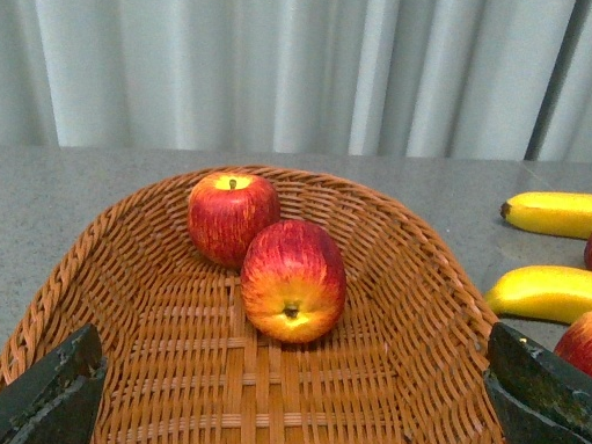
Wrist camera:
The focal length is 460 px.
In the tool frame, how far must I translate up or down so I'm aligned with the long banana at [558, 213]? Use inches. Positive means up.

-5.2

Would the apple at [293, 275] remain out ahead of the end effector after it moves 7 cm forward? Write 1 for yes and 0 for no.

1

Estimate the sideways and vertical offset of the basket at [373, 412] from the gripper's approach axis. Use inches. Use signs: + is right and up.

(+2.3, -5.6)

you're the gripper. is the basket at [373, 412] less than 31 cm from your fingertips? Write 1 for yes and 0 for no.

1

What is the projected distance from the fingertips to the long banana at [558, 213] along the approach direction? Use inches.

11.8

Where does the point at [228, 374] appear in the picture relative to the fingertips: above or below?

below

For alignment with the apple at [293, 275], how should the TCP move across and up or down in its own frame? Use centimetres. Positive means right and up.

(+1.7, -8.4)

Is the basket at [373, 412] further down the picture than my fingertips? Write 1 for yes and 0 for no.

1

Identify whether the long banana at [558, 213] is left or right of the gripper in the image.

right

